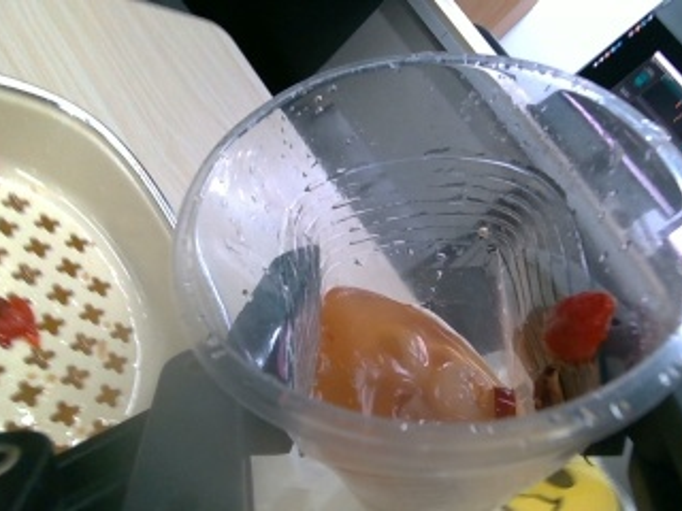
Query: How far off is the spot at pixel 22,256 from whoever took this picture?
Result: 15.7 centimeters.
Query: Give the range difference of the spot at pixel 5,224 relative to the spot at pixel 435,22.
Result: -142.9 centimeters.
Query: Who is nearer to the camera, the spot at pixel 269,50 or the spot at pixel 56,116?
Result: The spot at pixel 56,116.
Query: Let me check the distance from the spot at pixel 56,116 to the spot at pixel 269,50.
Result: 121.3 centimeters.
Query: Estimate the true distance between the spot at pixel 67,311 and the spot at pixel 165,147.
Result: 26.5 centimeters.
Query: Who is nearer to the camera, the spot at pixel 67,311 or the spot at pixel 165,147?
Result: The spot at pixel 67,311.
